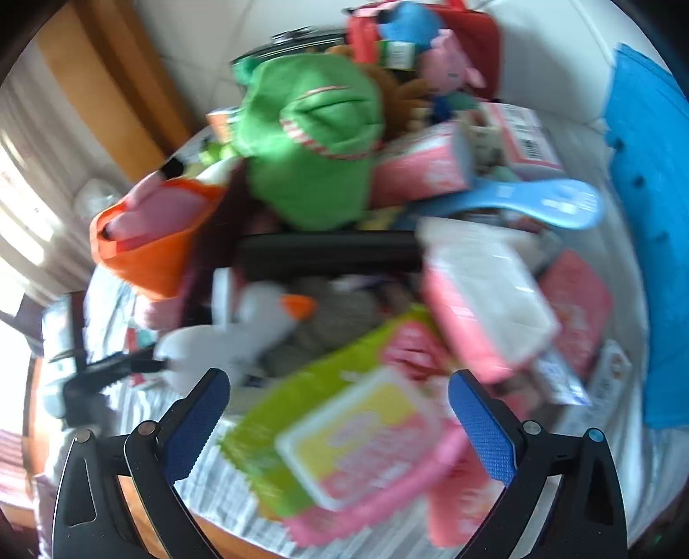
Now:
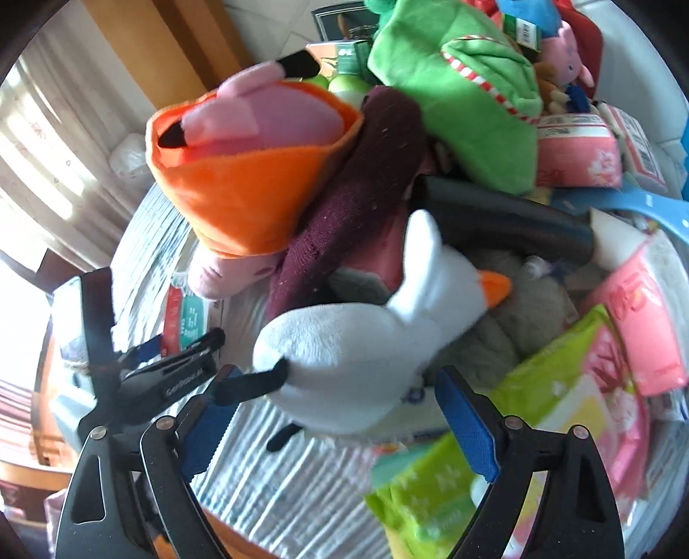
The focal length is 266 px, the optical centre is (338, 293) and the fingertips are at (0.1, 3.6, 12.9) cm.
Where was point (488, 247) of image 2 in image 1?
[305, 275]
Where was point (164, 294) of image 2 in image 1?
[125, 333]
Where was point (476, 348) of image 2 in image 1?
[288, 349]
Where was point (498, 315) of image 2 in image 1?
[310, 324]
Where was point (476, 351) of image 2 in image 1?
[288, 351]
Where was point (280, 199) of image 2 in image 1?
[169, 265]
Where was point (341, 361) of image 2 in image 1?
[189, 356]
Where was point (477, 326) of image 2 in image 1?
[295, 332]
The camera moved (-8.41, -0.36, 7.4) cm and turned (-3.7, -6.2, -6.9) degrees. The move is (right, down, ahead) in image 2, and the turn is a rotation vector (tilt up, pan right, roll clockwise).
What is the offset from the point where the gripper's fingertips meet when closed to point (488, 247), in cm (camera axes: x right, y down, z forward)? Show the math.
Match in image 1: (305, 275)
Lens distortion: too large to triangulate
Depth ≈ 12.1 cm
Right of the camera ≈ 7.8 cm
Down from the camera ≈ -2.4 cm
Offset = (right, down, depth) − fingertips = (7.8, -2.4, 12.1) − (0.1, 3.6, 12.9) = (7.7, -6.0, -0.8) cm
Would the fingertips close on that exact spot? no
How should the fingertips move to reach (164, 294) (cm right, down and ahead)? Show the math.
Match in image 1: (125, 333)
Lens distortion: too large to triangulate
Depth ≈ 26.0 cm
Right of the camera ≈ -20.0 cm
Down from the camera ≈ 0.1 cm
Offset = (right, down, depth) − fingertips = (-20.0, 0.1, 26.0) − (0.1, 3.6, 12.9) = (-20.1, -3.5, 13.1) cm
Would the fingertips close on that exact spot? no
